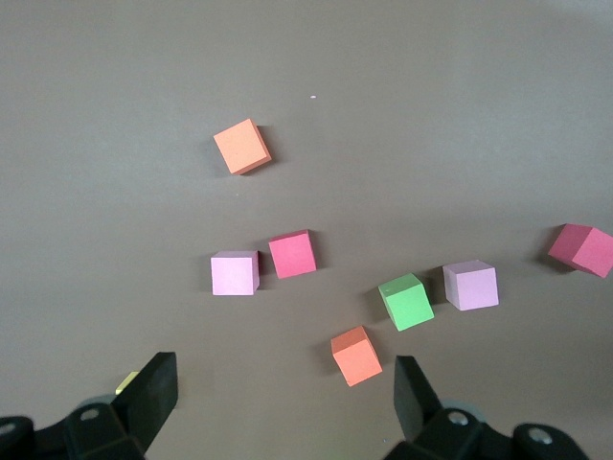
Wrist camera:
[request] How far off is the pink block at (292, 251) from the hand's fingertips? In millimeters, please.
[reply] 399mm.
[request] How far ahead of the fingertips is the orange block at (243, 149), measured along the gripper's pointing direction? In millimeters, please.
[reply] 388mm.
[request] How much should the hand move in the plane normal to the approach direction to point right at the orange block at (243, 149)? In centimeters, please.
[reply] Left 8.6cm and up 15.2cm.
